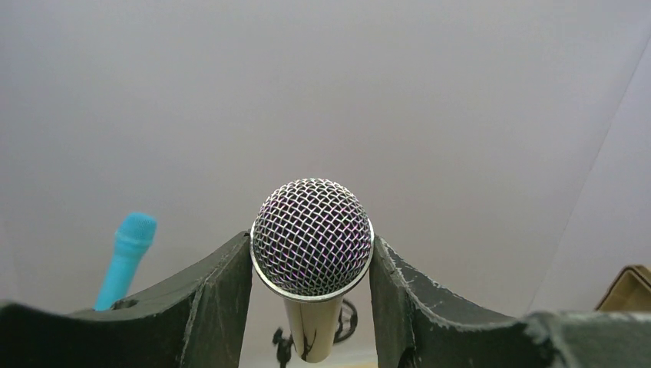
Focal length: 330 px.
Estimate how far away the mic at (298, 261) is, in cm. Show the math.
True size ≈ 4.3 cm
Opposite edges: (250, 240), (353, 286)
Size in the image = √((353 - 250)² + (286 - 240)²) = 113 px
Distance = focal length · true size / size in the image = 330 · 4.3 / 113 = 12.6 cm
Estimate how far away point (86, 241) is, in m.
0.570
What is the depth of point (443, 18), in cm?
57.6
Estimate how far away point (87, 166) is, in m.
0.527
